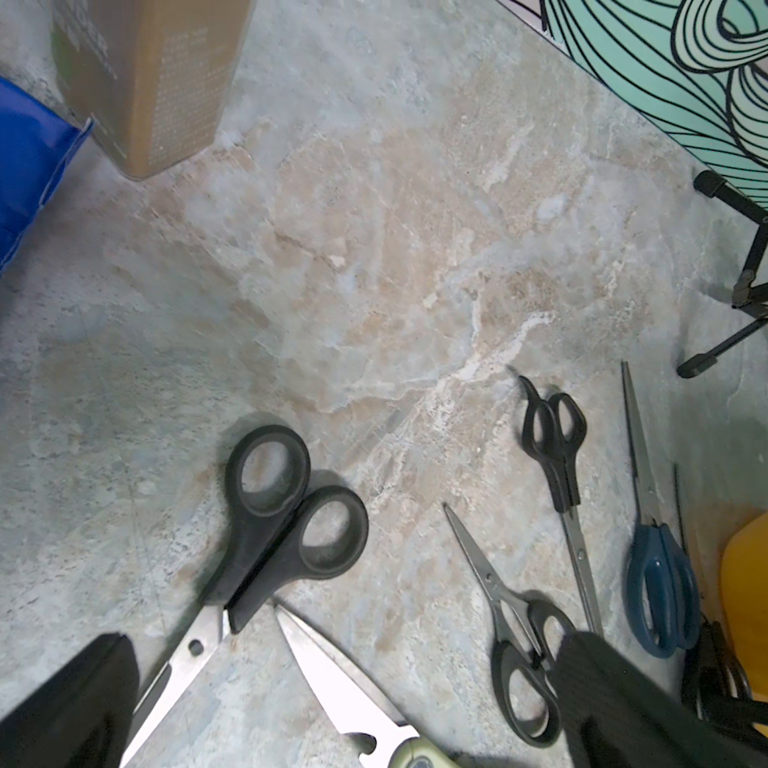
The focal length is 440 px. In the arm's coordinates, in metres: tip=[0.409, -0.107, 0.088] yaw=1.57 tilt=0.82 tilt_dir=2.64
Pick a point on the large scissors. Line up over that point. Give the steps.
Large scissors: pixel (268, 559)
Where the gripper would land: (253, 598)
Gap right in the picture ≈ 0.006 m
Gap up in the picture ≈ 0.012 m
Picture right, in the arm's axes = (cos(yaw), sin(yaw)) = (cos(1.57), sin(1.57)) = (0.001, 1.000)
Picture up, in the arm's axes = (-sin(yaw), cos(yaw)) = (-1.000, 0.001)
Move = gap right * picture right + gap up * picture up = 0.006 * (0.001, 1.000) + 0.012 * (-1.000, 0.001) = (-0.012, 0.006) m
New position = tip + move = (0.409, -0.107) + (-0.012, 0.006) = (0.397, -0.101) m
Length of the move = sqrt((-0.012)^2 + 0.006^2) = 0.013 m
Lined up already (within 0.02 m)? 0.013 < 0.02, so yes
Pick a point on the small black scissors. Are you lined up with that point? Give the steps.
Small black scissors: pixel (554, 449)
Where the gripper would land: (253, 598)
Gap right in the picture ≈ 0.166 m
Gap up in the picture ≈ 0.058 m
Picture right, in the arm's axes = (cos(yaw), sin(yaw)) = (cos(1.57), sin(1.57)) = (0.001, 1.000)
Picture up, in the arm's axes = (-sin(yaw), cos(yaw)) = (-1.000, 0.001)
Move = gap right * picture right + gap up * picture up = 0.166 * (0.001, 1.000) + 0.058 * (-1.000, 0.001) = (-0.058, 0.166) m
New position = tip + move = (0.409, -0.107) + (-0.058, 0.166) = (0.351, 0.059) m
Length of the move = sqrt((-0.058)^2 + 0.166^2) = 0.176 m
Lined up (within 0.02 m)? 0.176 >= 0.02, so no
